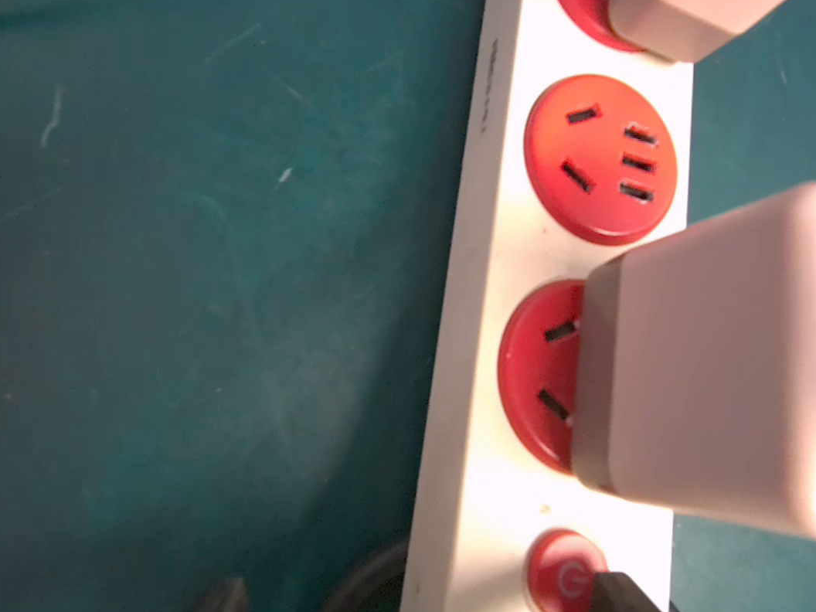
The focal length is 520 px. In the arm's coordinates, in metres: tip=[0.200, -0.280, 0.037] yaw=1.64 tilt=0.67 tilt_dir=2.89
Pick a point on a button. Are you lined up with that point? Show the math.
Button: pixel (560, 577)
Where the gripper would land if lowered straight down: (420, 574)
Offset right in the image ≈ 0.023 m
Offset up in the image ≈ 0.000 m
Image right, in the arm's axes = (cos(yaw), sin(yaw)) = (cos(1.64), sin(1.64)) = (-0.069, 0.998)
Image up, in the arm's axes = (-sin(yaw), cos(yaw)) = (-0.998, -0.069)
Move = offset right * image right + offset up * image up = 0.023 * (-0.069, 0.998) + 0.000 * (-0.998, -0.069) = (-0.002, 0.023) m
Target = tip + move = (0.200, -0.280) + (-0.002, 0.023) = (0.198, -0.257) m
Length of the move = sqrt((-0.002)^2 + 0.023^2) = 0.023 m
Lined up (within 0.02 m)? 0.023 >= 0.02, so no
